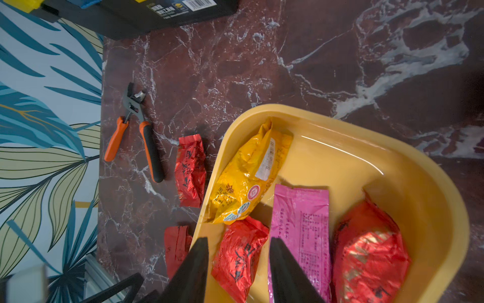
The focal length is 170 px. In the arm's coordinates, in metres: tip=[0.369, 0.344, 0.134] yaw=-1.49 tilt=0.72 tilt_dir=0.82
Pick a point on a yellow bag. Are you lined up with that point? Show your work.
Yellow bag: at (249, 174)
Going straight down, the gripper lands at: (285, 205)
Gap right in the picture ≈ -0.019 m
Gap up in the picture ≈ 0.033 m
Picture right, in the arm's axes = (cos(yaw), sin(yaw)) = (cos(-1.49), sin(-1.49)) = (0.081, -0.997)
Picture up, in the arm's axes = (-sin(yaw), cos(yaw)) = (0.997, 0.081)
Move = gap right × picture right + gap up × picture up = -0.019 × (0.081, -0.997) + 0.033 × (0.997, 0.081) = (0.031, 0.022) m
Target = tip + move = (0.369, 0.344) + (0.031, 0.022) = (0.400, 0.366) m
Length of the move = √(0.031² + 0.022²) = 0.038 m
Lined up (within 0.02 m)? 0.038 ≥ 0.02, so no
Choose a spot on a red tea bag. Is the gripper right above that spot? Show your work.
Red tea bag: at (177, 237)
Going straight down, the gripper lands at: (285, 205)
Gap right in the picture ≈ -0.178 m
Gap up in the picture ≈ -0.075 m
Picture right, in the arm's axes = (cos(yaw), sin(yaw)) = (cos(-1.49), sin(-1.49)) = (0.081, -0.997)
Picture up, in the arm's axes = (-sin(yaw), cos(yaw)) = (0.997, 0.081)
Move = gap right × picture right + gap up × picture up = -0.178 × (0.081, -0.997) + (-0.075) × (0.997, 0.081) = (-0.089, 0.171) m
Target = tip + move = (0.369, 0.344) + (-0.089, 0.171) = (0.280, 0.515) m
Length of the move = √((-0.089)² + 0.171²) = 0.193 m
Lined up (within 0.02 m)? 0.193 ≥ 0.02, so no
